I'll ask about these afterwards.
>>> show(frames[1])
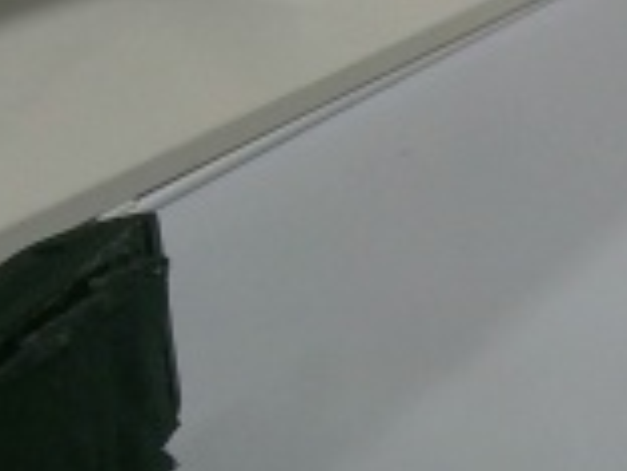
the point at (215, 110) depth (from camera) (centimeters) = 23.9
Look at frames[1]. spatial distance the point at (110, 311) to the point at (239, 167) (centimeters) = 16.2
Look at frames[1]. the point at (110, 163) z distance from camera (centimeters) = 22.4
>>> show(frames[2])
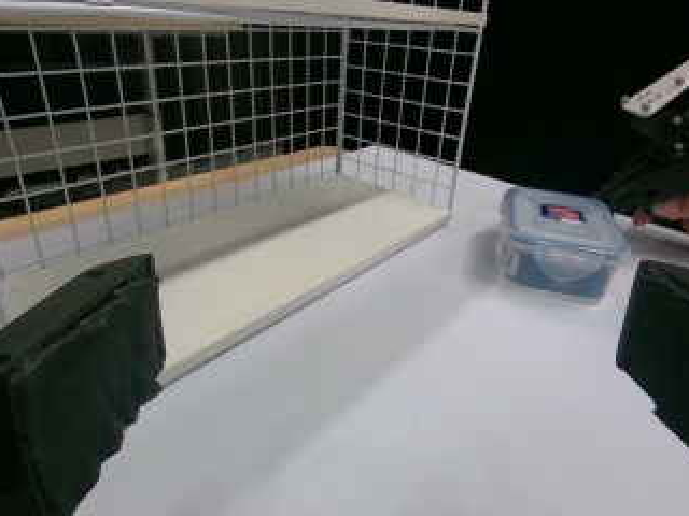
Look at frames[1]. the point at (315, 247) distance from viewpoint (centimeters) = 21.9
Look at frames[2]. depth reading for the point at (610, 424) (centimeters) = 26.2
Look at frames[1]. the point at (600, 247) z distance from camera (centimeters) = 21.5
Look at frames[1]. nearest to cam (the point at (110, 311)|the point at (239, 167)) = point at (110, 311)
